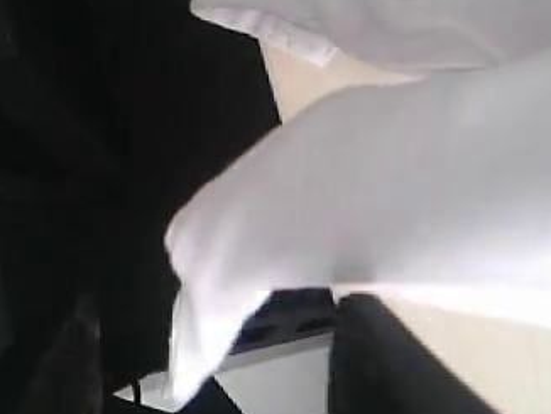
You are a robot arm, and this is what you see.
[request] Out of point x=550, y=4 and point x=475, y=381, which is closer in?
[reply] point x=550, y=4
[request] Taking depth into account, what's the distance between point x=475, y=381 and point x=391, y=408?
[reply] approximately 17.6 cm
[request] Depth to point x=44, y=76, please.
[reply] approximately 28.3 cm
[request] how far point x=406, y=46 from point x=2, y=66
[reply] approximately 12.9 cm
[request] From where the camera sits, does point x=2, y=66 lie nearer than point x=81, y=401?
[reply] no
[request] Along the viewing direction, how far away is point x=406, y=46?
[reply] approximately 23.9 cm
